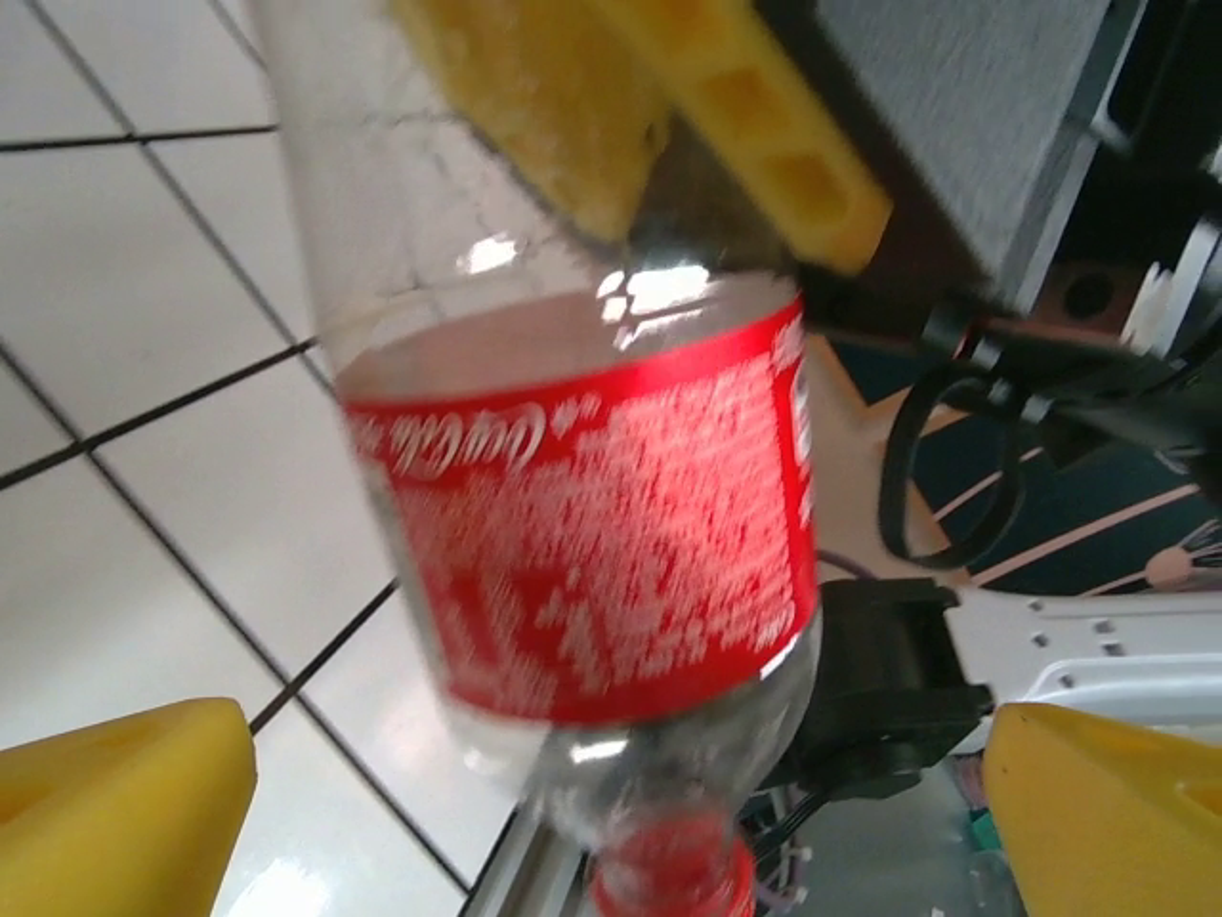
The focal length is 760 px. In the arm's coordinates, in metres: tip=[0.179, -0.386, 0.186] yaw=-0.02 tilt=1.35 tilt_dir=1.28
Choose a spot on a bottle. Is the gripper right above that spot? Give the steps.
Bottle: at (558, 306)
Spot straight below the gripper: (615, 738)
Error right in the picture ≈ -0.038 m
Error up in the picture ≈ 0.029 m
Picture right, in the arm's axes = (cos(yaw), sin(yaw)) = (cos(-0.02), sin(-0.02)) = (1.000, -0.020)
Picture up, in the arm's axes = (-sin(yaw), cos(yaw)) = (0.020, 1.000)
Move = error right * picture right + error up * picture up = -0.038 * (1.000, -0.020) + 0.029 * (0.020, 1.000) = (-0.037, 0.030) m
Target = tip + move = (0.179, -0.386) + (-0.037, 0.030) = (0.142, -0.356) m
Distance to move = sqrt((-0.037)^2 + 0.030^2) = 0.048 m
Lined up (within 0.02 m)? 0.048 >= 0.02, so no
